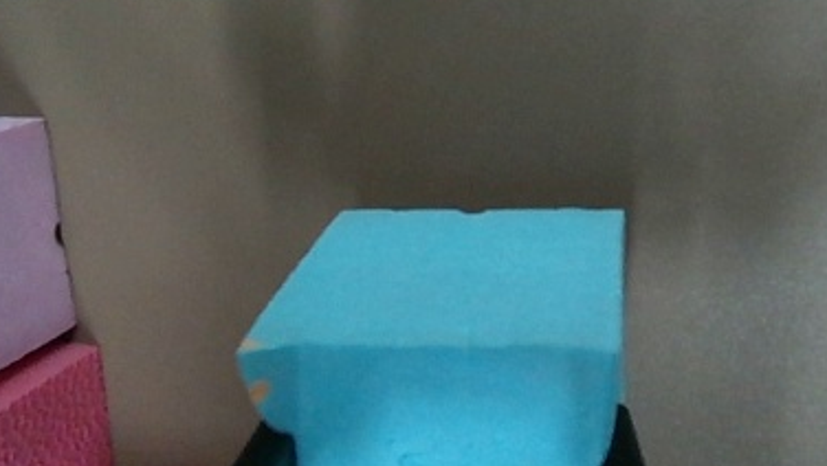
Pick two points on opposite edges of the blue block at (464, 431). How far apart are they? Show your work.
Actual size ≈ 5.1 cm
Opposite edges: (289, 431), (610, 431)
Size in pixels = 610 - 289 = 321 px
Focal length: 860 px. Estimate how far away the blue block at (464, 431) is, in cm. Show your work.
Depth = focal length * actual size / size in pixels = 860 * 5.1 / 321 = 13.7 cm
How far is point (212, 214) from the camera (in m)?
0.224
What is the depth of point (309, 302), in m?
0.144
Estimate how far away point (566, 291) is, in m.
0.142
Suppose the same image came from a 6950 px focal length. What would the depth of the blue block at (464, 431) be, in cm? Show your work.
Depth = focal length * actual size / size in pixels = 6950 * 5.1 / 321 = 110.4 cm
